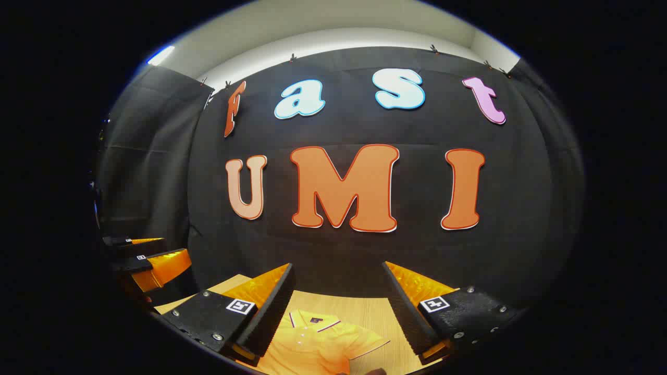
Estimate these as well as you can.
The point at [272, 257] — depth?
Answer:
Approximately 0.593 meters.
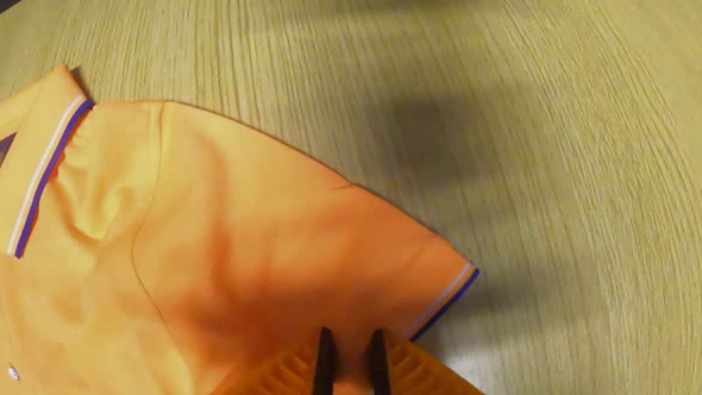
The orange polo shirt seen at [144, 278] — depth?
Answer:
Approximately 0.139 meters.
